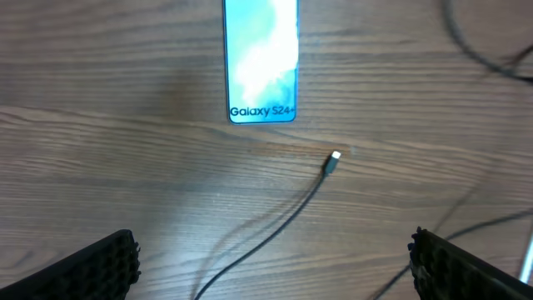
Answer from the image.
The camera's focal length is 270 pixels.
Relative to the jaws, the side-to-side position of the phone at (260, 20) is 7 millimeters left.
Looking through the camera, the phone is about 268 millimeters away.
For the arm to point straight at the phone, its up/down shift in the gripper's own frame is 70 millimeters up.
